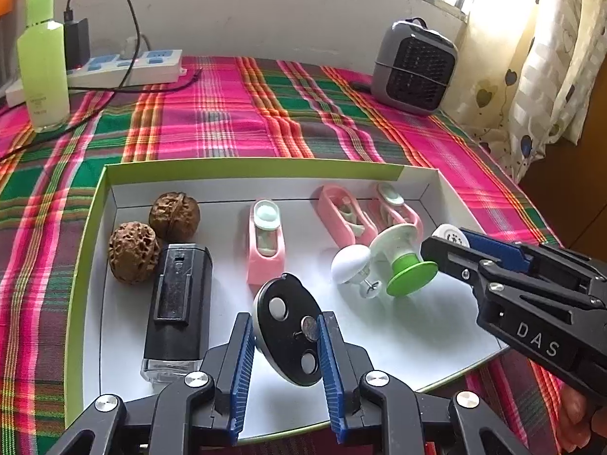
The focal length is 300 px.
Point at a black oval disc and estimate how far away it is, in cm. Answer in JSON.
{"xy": [285, 355], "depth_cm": 10.6}
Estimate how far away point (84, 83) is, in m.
0.268
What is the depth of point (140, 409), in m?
0.068
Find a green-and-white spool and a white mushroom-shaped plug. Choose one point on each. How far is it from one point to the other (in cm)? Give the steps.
Green-and-white spool: pixel (402, 262), depth ≈ 16.1 cm
White mushroom-shaped plug: pixel (351, 264), depth ≈ 15.5 cm
Offset across the image ≈ 3.2 cm
Depth offset = 16.1 − 15.5 = 0.6 cm
Total distance = √(offset across the image² + depth offset²) = √(3.2² + 0.6²) = 3.3 cm
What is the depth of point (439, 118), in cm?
42.5
